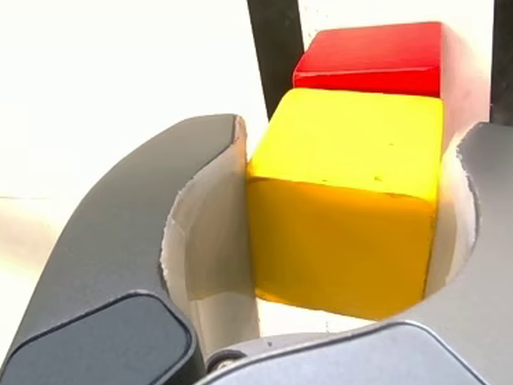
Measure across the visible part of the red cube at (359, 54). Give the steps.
Actual span: about 4.1 cm
Edges: (306, 52), (441, 59)
Span in the image = sqrt((441 - 306)^2 + (59 - 52)^2) = 135 px
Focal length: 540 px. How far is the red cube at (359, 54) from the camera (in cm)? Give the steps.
Depth = focal length * actual span / span in the image = 540 * 4.1 / 135 = 16.4 cm
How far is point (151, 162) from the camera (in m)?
0.101
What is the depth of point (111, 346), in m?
0.068
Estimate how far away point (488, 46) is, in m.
0.172
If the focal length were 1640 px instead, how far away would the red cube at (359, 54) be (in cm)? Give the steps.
Depth = focal length * actual span / span in the image = 1640 * 4.1 / 135 = 49.8 cm
